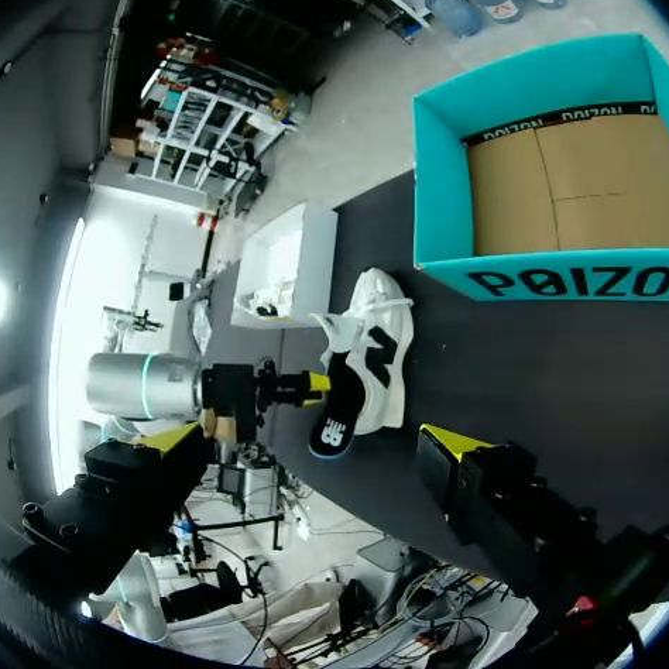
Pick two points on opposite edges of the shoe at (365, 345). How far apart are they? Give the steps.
Real span ≈ 26.6 cm
Edges: (361, 275), (370, 432)
Span in the image = √((370 - 361)² + (432 - 275)²) = 157 px
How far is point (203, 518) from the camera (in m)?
2.60
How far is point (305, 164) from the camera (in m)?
2.68
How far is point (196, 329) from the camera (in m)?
1.62
